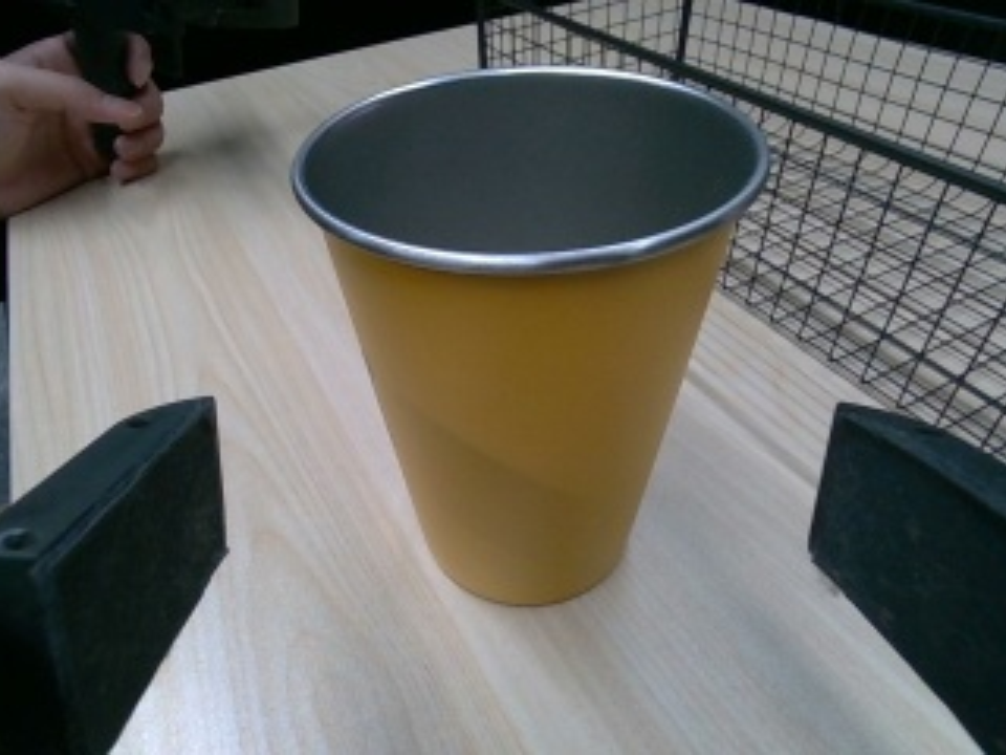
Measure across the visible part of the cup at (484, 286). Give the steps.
Physical size ≈ 10.1 cm
Edge pixels: (409, 485), (567, 70)
Size in pixels = √((567 − 409)² + (485 − 70)²) = 444 px
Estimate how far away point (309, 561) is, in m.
0.193
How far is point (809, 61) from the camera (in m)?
0.466
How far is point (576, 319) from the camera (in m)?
0.105
